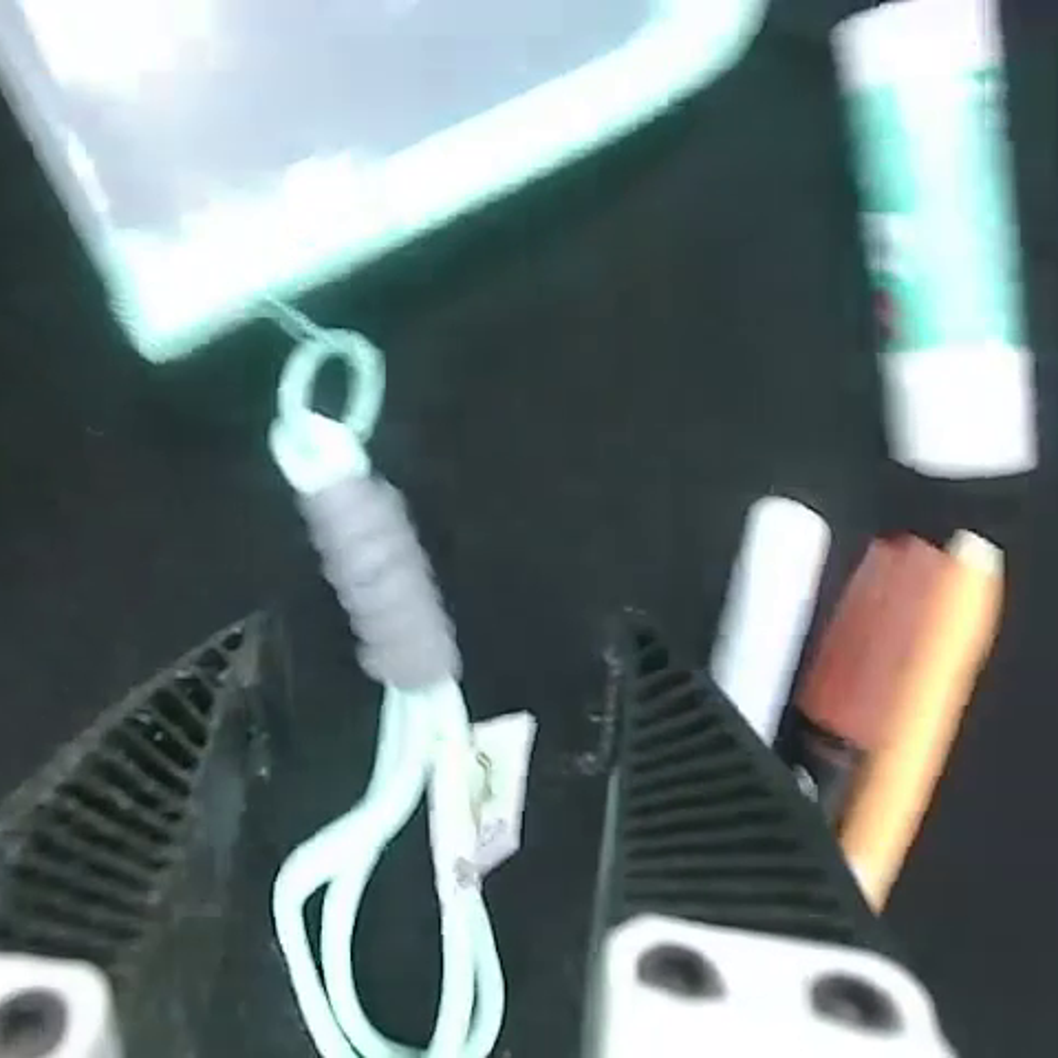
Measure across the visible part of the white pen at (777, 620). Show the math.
Actual span ≈ 1.5 cm
Edge pixels: (724, 606), (807, 628)
Span in the image = √((807 − 724)² + (628 − 606)²) = 86 px
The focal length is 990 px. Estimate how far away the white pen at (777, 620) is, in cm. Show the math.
Distance = focal length × actual span / span in the image = 990 × 1.5 / 86 = 17.3 cm
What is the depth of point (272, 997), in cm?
18.0
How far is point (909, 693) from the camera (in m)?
0.184
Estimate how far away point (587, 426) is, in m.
0.176
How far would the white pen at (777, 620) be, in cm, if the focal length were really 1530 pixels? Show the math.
Distance = focal length × actual span / span in the image = 1530 × 1.5 / 86 = 26.7 cm
